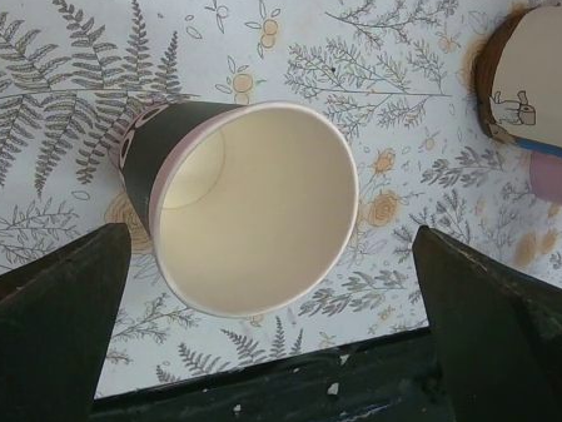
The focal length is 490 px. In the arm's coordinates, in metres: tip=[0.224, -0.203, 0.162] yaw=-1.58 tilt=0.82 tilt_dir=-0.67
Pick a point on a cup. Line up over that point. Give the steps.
Cup: pixel (243, 192)
Spot straight below the gripper: (127, 153)
Offset right in the picture ≈ 0.052 m
Offset up in the picture ≈ -0.022 m
Picture right, in the arm's axes = (cos(yaw), sin(yaw)) = (cos(-1.58), sin(-1.58)) = (-0.009, -1.000)
Picture up, in the arm's axes = (-sin(yaw), cos(yaw)) = (1.000, -0.009)
Move = offset right × picture right + offset up × picture up = 0.052 × (-0.009, -1.000) + (-0.022) × (1.000, -0.009) = (-0.022, -0.052) m
Target = tip + move = (0.224, -0.203) + (-0.022, -0.052) = (0.202, -0.255) m
Length of the move = √((-0.022)² + (-0.052)²) = 0.056 m
Already lined up (within 0.02 m)? 0.056 ≥ 0.02, so no
